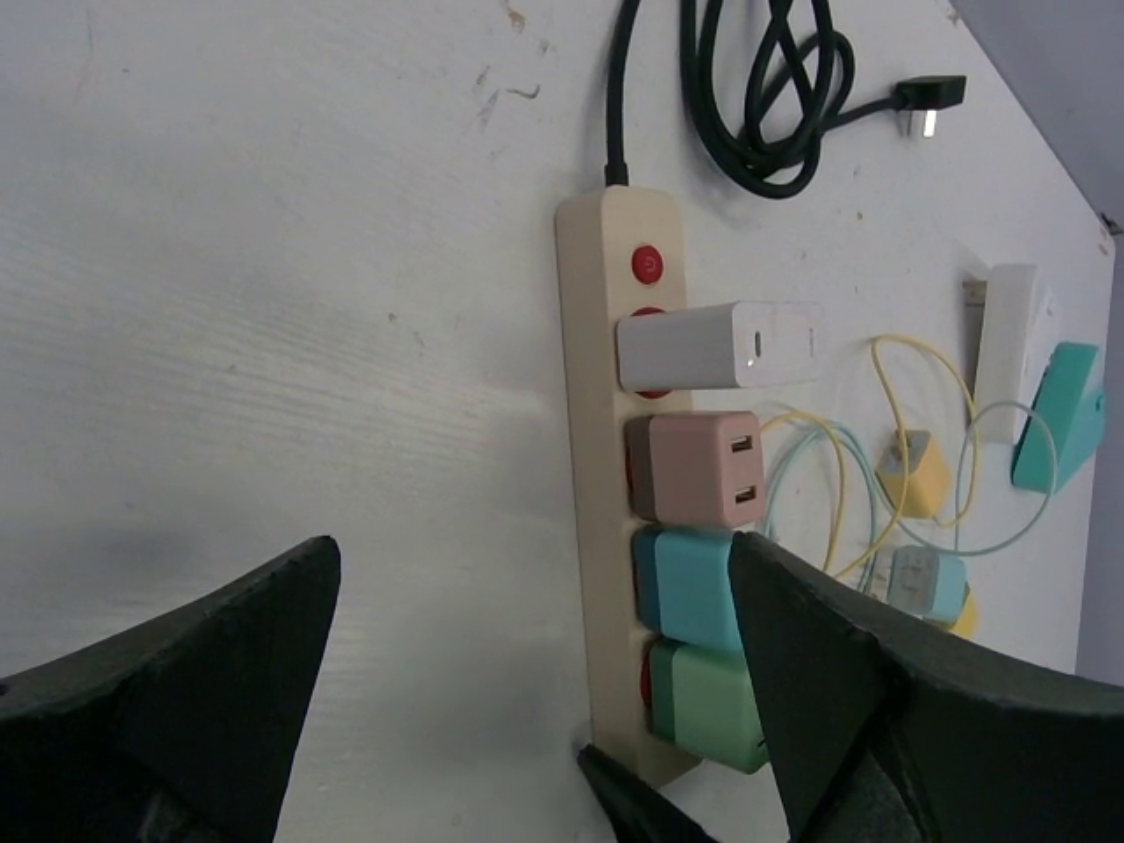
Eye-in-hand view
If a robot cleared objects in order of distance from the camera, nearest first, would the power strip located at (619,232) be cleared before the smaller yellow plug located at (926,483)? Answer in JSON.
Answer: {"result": "yes"}
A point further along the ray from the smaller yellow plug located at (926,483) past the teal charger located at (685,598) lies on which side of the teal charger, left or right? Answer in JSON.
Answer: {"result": "left"}
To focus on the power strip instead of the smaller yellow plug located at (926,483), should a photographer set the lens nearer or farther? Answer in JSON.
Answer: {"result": "nearer"}
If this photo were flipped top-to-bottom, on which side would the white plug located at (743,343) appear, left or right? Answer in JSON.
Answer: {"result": "right"}
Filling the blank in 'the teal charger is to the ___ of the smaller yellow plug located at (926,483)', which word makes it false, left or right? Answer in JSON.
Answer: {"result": "right"}
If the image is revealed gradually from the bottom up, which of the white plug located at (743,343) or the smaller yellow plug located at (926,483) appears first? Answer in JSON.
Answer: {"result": "the smaller yellow plug"}
